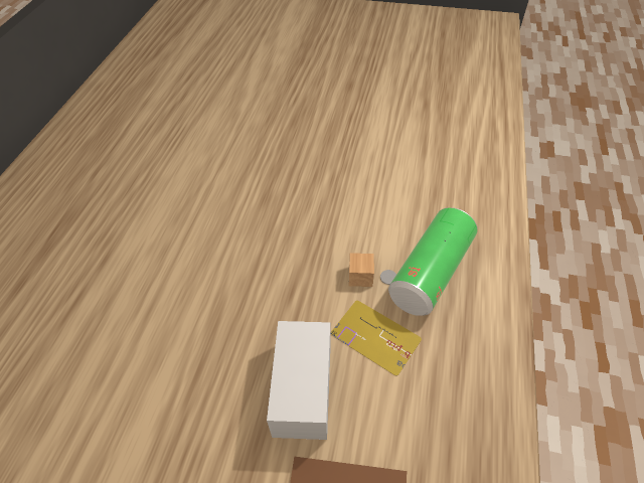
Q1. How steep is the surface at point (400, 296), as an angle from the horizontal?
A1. 90°.

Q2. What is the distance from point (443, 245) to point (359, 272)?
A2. 4 in.

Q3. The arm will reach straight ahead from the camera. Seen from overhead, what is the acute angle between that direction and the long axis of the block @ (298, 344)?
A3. 4°.

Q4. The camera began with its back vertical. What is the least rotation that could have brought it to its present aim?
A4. 51°.

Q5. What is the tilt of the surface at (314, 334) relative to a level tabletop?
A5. 0°.

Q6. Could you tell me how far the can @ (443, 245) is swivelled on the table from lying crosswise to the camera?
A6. 57°.

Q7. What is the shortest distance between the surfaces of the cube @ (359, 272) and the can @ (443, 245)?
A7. 1 in.

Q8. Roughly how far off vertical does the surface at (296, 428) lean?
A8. 0°.

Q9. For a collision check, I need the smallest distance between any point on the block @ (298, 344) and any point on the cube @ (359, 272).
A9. 3 in.

